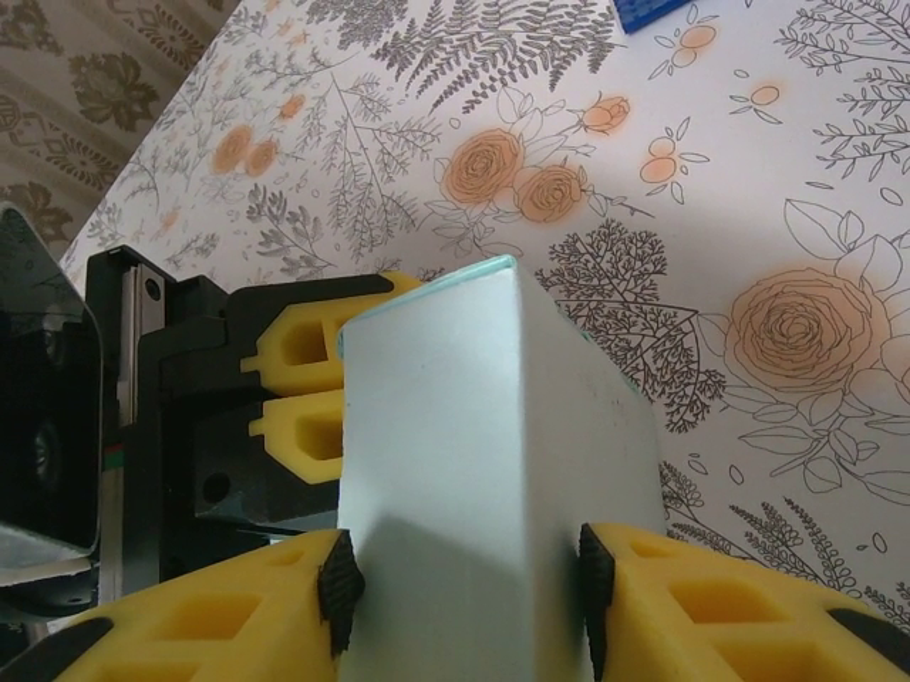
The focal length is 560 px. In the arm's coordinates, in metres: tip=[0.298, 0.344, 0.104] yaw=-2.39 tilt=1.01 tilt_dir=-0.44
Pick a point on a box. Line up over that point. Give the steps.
Box: pixel (482, 453)
Going straight down, the gripper lands at: (466, 552)
Gap right in the picture ≈ 0.009 m
Gap up in the picture ≈ 0.013 m
Picture right, in the arm's axes = (cos(yaw), sin(yaw)) = (cos(-2.39), sin(-2.39)) = (-0.731, -0.683)
Picture up, in the arm's axes = (-sin(yaw), cos(yaw)) = (0.683, -0.731)
Move = gap right × picture right + gap up × picture up = 0.009 × (-0.731, -0.683) + 0.013 × (0.683, -0.731) = (0.002, -0.016) m
Goal = tip + move = (0.298, 0.344) + (0.002, -0.016) = (0.300, 0.328) m
Length of the move = √(0.002² + (-0.016)²) = 0.016 m
Already lined up (within 0.02 m)? 0.016 < 0.02, so yes
